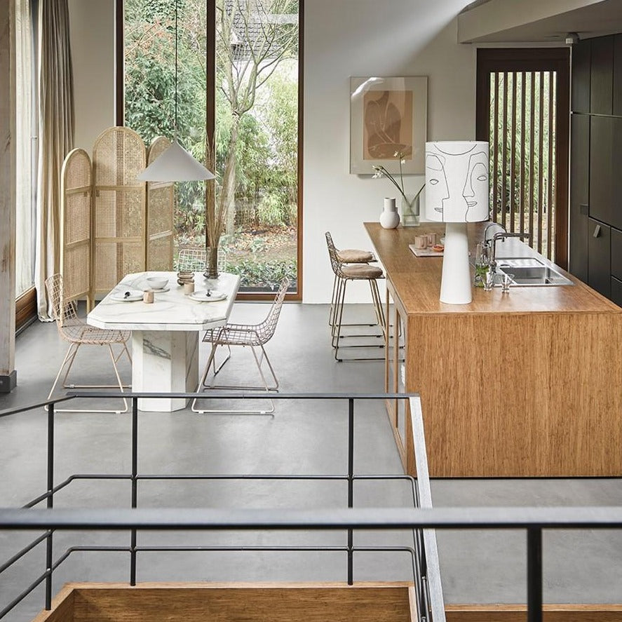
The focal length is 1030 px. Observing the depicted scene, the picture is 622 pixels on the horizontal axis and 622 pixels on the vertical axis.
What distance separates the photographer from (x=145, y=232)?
9.28 m

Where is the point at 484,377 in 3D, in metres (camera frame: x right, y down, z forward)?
(0.89, 0.34, 5.28)

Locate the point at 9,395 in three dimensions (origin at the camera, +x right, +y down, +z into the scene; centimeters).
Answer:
(-206, 58, 703)

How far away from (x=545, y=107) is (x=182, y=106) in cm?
371

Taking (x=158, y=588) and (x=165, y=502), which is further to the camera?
(x=165, y=502)

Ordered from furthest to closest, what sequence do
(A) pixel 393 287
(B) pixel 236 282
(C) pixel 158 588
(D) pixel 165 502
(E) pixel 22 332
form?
(E) pixel 22 332, (B) pixel 236 282, (A) pixel 393 287, (D) pixel 165 502, (C) pixel 158 588

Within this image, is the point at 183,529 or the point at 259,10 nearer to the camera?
the point at 183,529

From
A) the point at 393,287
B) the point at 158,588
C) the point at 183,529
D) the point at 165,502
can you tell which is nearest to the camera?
the point at 183,529

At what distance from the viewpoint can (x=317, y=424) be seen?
6.43 metres

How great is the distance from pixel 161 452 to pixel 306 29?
18.8 feet

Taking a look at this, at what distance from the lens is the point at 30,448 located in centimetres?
588

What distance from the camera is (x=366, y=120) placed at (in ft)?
33.9

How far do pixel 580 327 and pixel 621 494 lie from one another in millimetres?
859

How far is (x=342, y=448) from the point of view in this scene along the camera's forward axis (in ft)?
19.5

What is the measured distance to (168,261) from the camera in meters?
9.86

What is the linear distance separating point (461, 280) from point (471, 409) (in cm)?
68

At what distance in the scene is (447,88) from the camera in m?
10.3

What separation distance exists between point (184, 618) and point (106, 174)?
19.6 ft

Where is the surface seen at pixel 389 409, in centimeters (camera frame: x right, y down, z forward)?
(49, 62, 646)

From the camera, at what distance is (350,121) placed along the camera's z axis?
407 inches

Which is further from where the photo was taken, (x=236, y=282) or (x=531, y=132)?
(x=531, y=132)

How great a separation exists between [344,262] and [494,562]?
4.61 m

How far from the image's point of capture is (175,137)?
1052 cm
